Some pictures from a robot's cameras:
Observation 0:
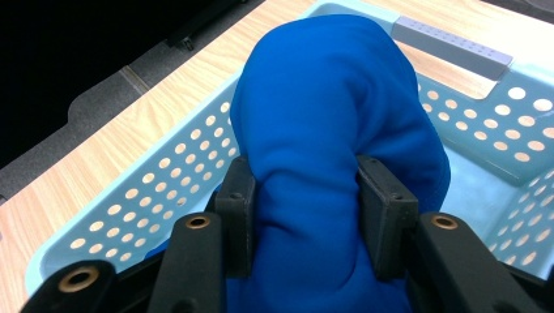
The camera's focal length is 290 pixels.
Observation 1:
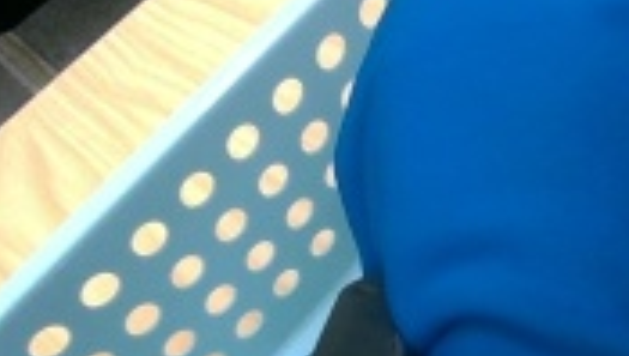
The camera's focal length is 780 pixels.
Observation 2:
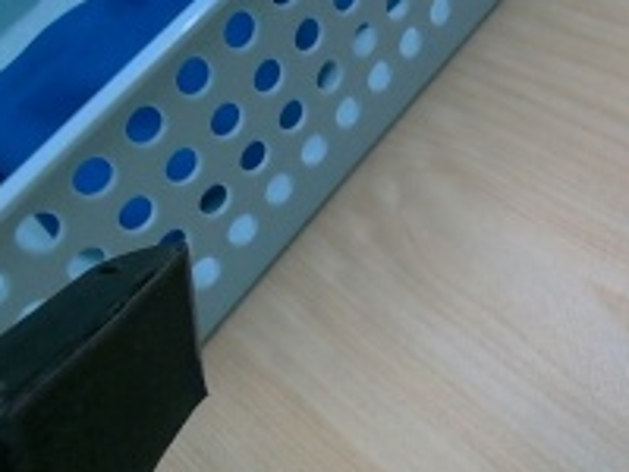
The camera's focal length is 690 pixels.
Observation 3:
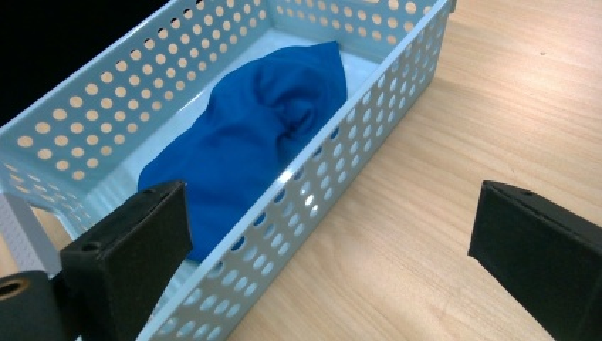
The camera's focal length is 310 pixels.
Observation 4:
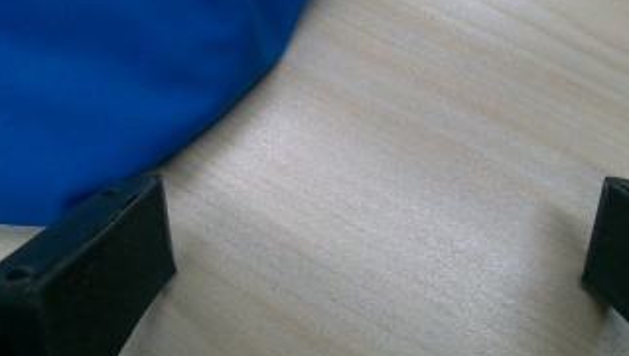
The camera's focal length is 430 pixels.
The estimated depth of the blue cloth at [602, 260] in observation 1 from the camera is 7.4 centimetres.
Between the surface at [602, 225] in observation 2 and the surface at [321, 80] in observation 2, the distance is 8.8 centimetres.
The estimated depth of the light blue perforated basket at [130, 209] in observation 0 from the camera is 20.0 centimetres.
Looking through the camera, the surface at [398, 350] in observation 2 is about 18.2 centimetres away.
